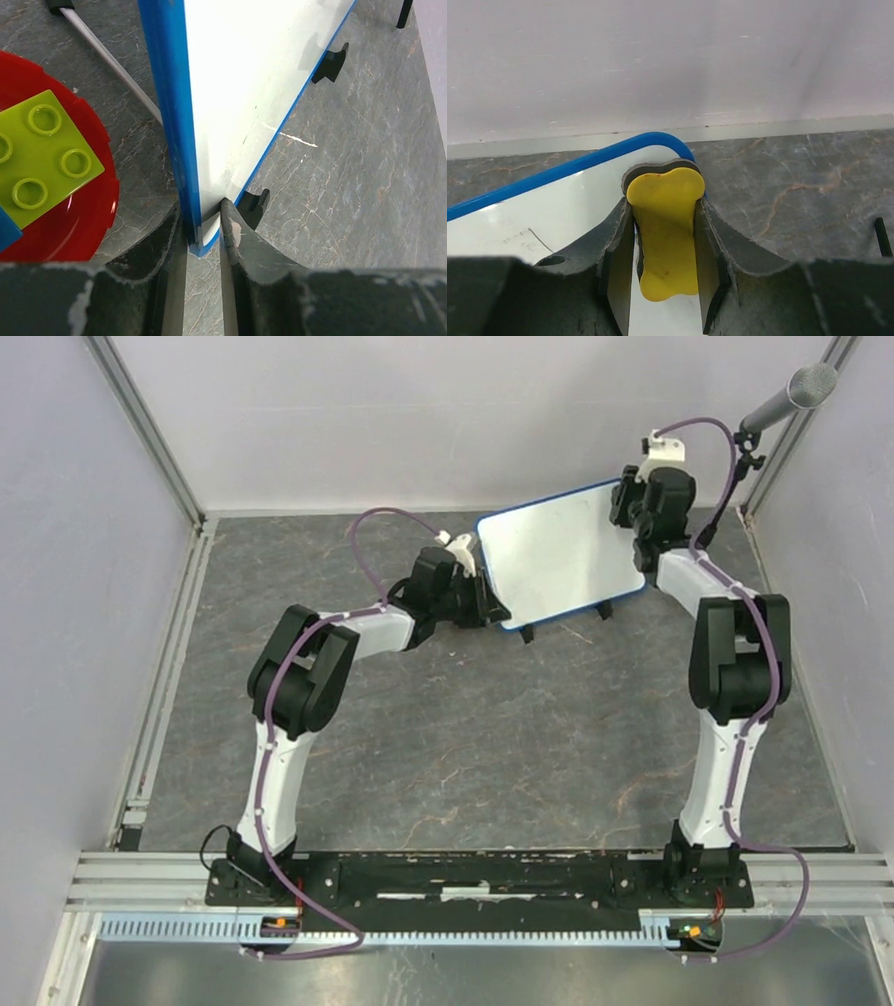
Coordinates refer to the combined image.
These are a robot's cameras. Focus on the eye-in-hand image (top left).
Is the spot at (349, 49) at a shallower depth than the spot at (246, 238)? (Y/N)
N

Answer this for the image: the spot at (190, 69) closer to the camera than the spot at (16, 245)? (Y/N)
Y

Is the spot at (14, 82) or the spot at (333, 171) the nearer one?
The spot at (14, 82)

